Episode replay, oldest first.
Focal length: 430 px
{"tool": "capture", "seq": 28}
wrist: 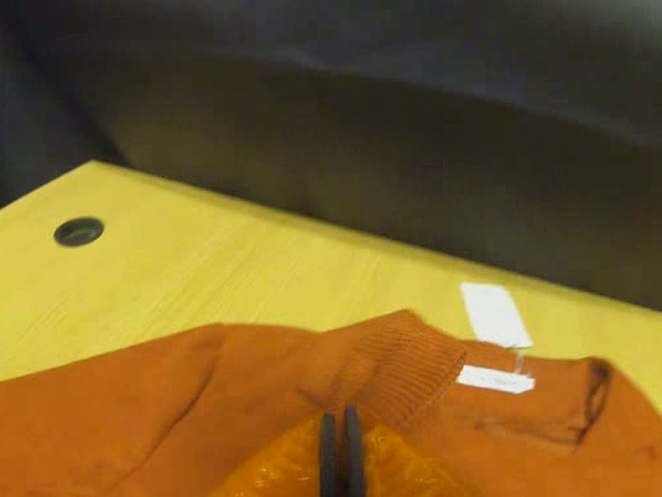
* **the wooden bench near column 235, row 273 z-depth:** 0.352m
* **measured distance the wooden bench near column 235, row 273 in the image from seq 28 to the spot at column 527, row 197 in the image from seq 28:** 0.261m
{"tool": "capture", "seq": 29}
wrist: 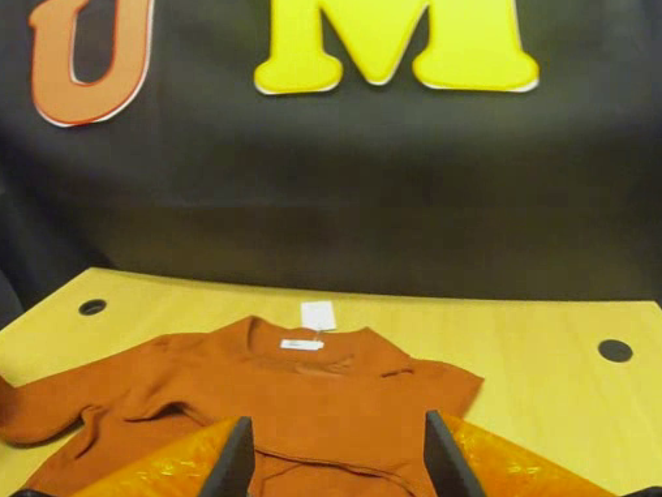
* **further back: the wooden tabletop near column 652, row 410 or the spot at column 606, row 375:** The spot at column 606, row 375
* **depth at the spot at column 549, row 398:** 0.417m
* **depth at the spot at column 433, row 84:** 0.463m
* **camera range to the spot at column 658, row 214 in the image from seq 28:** 0.281m
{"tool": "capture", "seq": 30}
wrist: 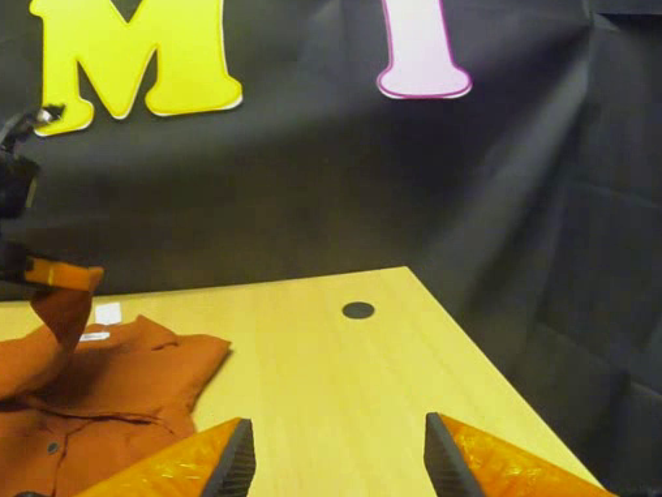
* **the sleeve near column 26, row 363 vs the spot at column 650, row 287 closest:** The sleeve near column 26, row 363
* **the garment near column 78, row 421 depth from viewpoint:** 0.403m
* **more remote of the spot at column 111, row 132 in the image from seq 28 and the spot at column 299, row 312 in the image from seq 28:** The spot at column 111, row 132 in the image from seq 28
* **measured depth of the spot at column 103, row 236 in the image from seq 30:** 0.658m
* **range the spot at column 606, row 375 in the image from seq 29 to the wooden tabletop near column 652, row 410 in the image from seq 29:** 0.092m
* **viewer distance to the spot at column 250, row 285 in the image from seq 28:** 0.342m
